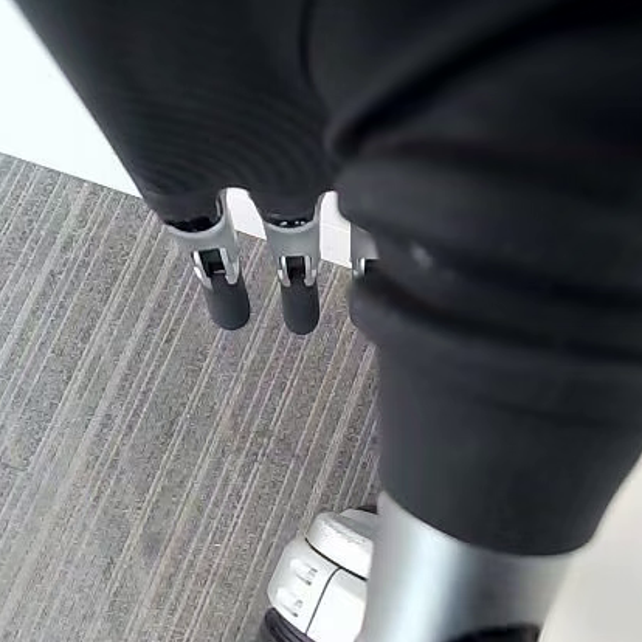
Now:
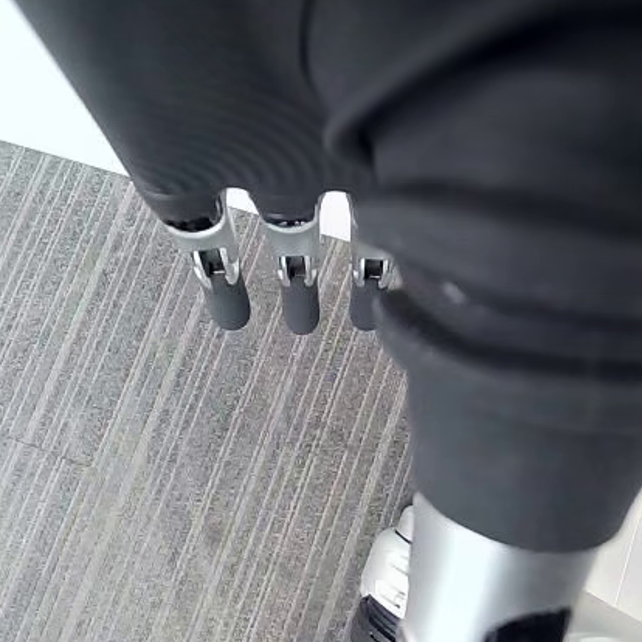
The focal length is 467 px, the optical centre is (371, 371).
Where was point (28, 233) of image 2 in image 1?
out of view
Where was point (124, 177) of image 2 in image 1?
[79, 179]
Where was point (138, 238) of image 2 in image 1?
[89, 239]
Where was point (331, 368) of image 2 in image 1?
[280, 376]
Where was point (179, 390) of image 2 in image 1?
[123, 394]
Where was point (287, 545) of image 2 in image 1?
[228, 555]
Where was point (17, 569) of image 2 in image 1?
out of view
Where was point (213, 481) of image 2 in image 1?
[154, 488]
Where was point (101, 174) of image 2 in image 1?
[54, 175]
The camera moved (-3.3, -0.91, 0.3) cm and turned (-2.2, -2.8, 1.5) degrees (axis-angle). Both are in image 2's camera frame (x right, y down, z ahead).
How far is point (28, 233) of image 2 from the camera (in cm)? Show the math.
In image 1: out of view, so can't triangulate
Estimated depth ≈ 60.7 cm
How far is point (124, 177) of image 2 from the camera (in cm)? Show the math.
In image 1: (79, 179)
Lens distortion: small
With the camera's turn undone = (79, 179) rotated by (2.2, 2.8, -1.5) degrees = (100, 171)
Shift in x = 100 − 124 = -24 px
Pixels from centre = 100 − 371 = -271 px
Depth = (focal length × move right − pixels from centre × move ahead) / shift = (467 × (-3.3) − (-271) × 0.3) / (-24) = (-1541.1 − (-81.3)) / (-24) = -1459.8 / (-24) = 60.8 cm
